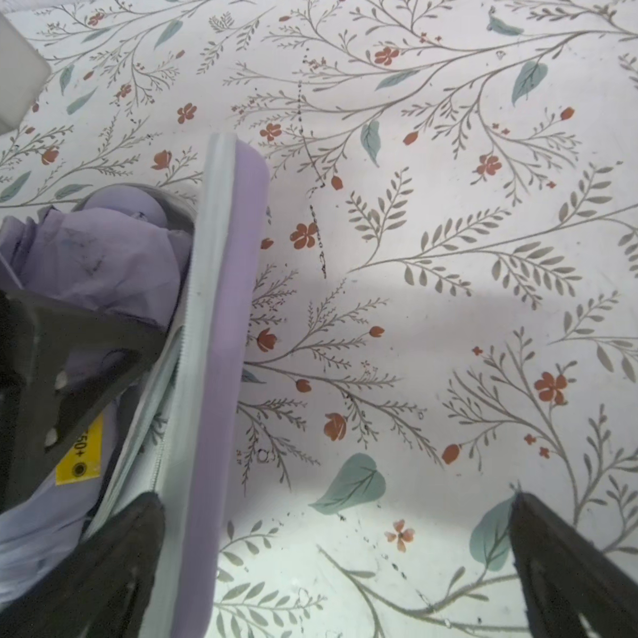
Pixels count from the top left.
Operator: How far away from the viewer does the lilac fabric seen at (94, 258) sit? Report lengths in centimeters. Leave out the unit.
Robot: 16.8
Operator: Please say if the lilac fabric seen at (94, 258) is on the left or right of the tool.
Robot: left
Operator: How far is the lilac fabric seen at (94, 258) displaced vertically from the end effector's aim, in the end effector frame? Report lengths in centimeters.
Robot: up 3.4
